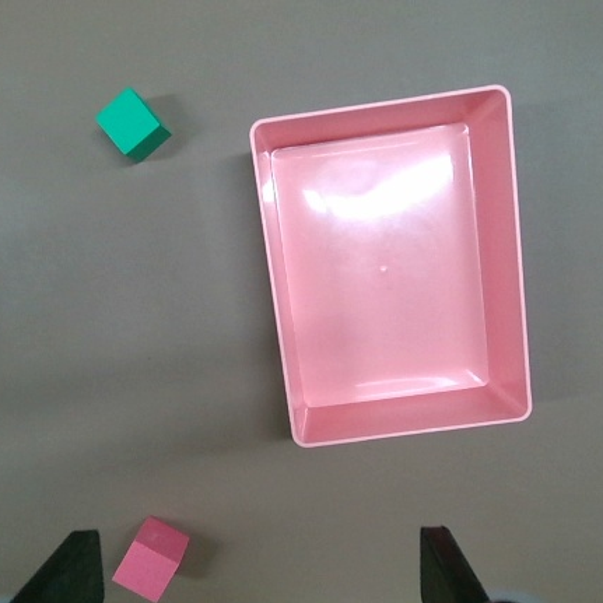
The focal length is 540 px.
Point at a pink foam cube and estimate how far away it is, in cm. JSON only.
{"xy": [149, 565], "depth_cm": 62.9}
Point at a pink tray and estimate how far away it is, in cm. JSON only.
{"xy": [388, 199], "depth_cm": 60.1}
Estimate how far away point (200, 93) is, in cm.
58.7
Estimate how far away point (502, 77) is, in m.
0.575
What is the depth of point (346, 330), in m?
0.630
